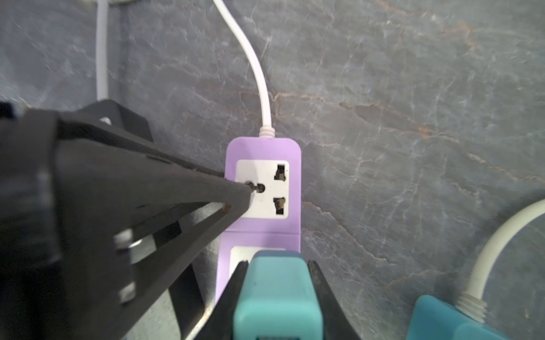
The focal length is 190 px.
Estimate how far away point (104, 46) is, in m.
0.16
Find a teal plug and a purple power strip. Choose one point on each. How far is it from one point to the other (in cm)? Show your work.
Teal plug: pixel (277, 312), depth ≈ 5.6 cm
Purple power strip: pixel (267, 233), depth ≈ 11.5 cm
Offset across the image ≈ 0.5 cm
Depth offset = 11.5 - 5.6 = 5.9 cm
Straight-line distance = √(offset across the image² + depth offset²) = √(0.5² + 5.9²) = 5.9 cm
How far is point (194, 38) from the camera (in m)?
0.17
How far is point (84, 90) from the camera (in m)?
0.17
